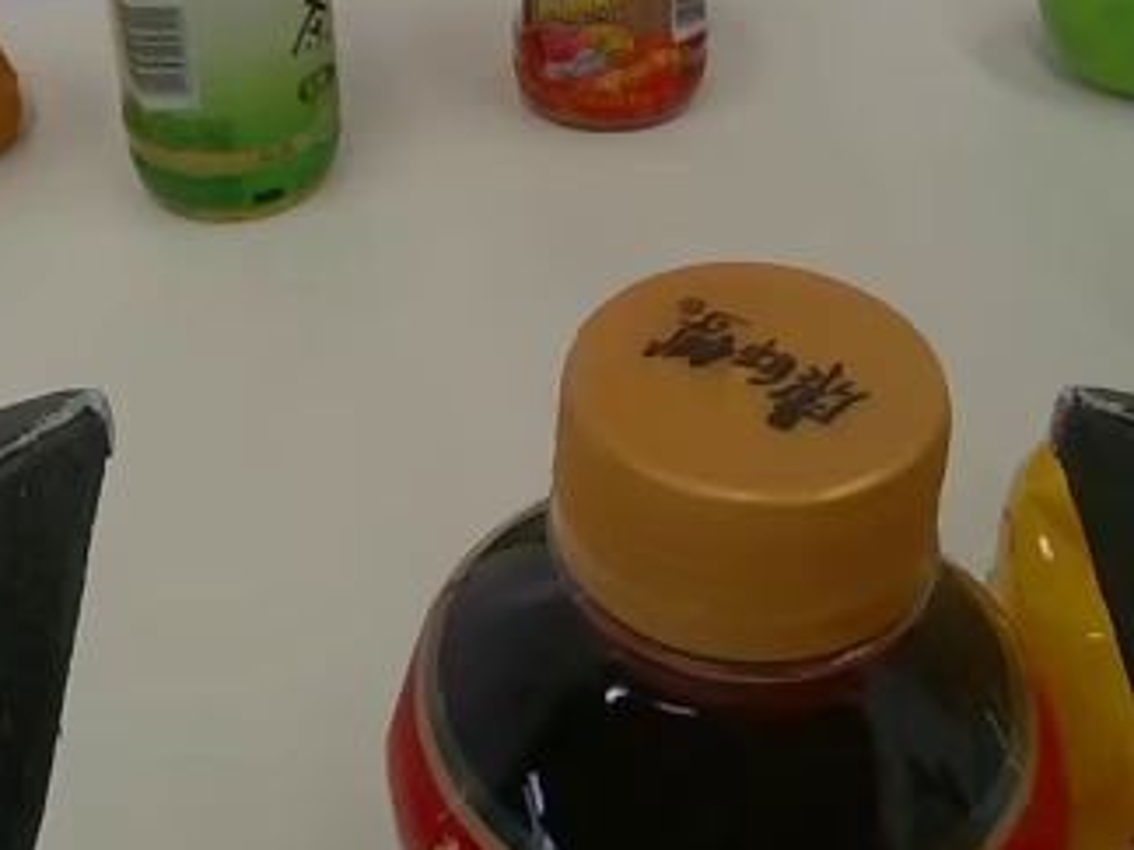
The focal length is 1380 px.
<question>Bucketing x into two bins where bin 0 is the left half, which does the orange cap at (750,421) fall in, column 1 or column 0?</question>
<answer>Column 1.</answer>
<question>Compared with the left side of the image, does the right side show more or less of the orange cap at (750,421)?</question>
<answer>More.</answer>
